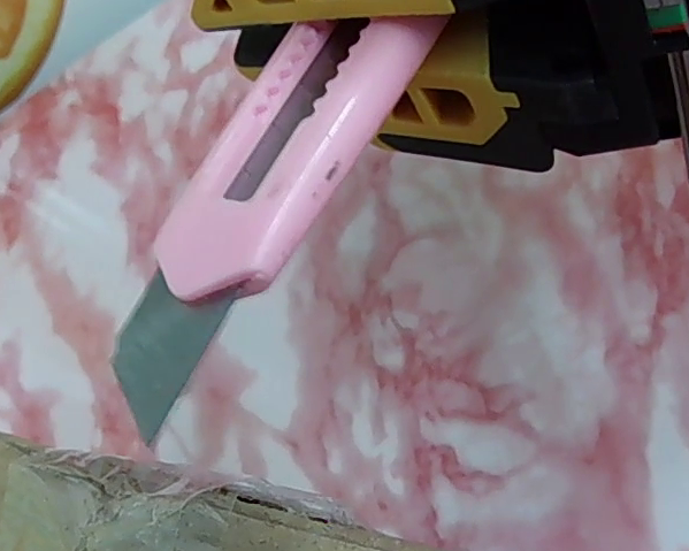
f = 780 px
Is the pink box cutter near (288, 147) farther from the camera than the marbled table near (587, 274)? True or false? False
